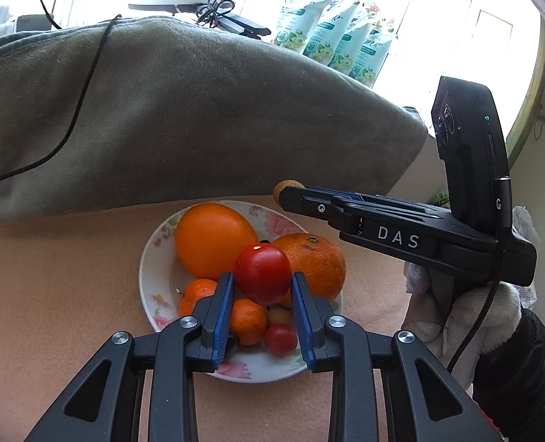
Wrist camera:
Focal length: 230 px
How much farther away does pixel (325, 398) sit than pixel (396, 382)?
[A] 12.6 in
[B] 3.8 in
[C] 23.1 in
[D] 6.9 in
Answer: B
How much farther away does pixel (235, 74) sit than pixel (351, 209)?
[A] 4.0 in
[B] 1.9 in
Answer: B
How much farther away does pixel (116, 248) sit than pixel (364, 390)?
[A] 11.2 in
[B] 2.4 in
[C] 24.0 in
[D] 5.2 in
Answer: D
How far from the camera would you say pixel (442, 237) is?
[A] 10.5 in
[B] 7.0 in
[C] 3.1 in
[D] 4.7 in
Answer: C
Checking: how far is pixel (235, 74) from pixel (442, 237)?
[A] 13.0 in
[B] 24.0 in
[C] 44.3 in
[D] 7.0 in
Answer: D
